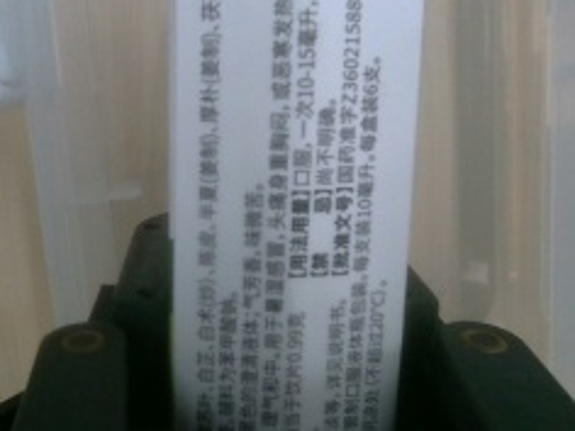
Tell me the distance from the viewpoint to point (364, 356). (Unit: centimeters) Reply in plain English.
The distance from the camera to point (364, 356) is 7.5 cm.
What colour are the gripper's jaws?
Black or very dark
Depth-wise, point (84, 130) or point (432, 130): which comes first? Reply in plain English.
Looking at point (84, 130) and point (432, 130), what sits nearer the lens is point (84, 130).
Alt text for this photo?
Gripper holding a printed medicine box
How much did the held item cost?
Can't tell from the photo
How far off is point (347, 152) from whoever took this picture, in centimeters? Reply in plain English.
Point (347, 152) has a depth from the camera of 6.9 cm.
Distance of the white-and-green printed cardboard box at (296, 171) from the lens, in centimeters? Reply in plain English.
The white-and-green printed cardboard box at (296, 171) appears at a camera distance of 6.8 cm.
